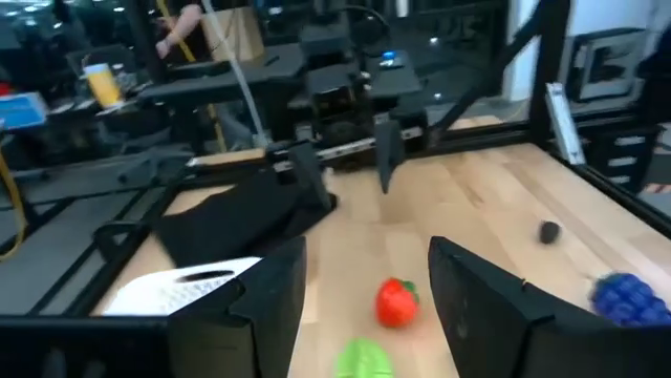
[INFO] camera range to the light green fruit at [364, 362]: 28 centimeters.
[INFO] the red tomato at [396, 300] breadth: 4 centimeters.
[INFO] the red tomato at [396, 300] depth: 33 centimeters.
